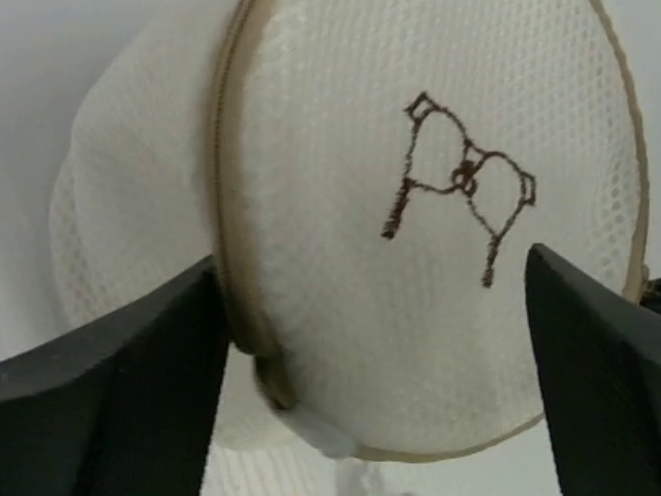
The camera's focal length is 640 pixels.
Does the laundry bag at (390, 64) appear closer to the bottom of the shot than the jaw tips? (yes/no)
no
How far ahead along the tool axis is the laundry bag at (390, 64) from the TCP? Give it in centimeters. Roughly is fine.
roughly 4 cm
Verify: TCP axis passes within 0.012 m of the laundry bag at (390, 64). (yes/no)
no
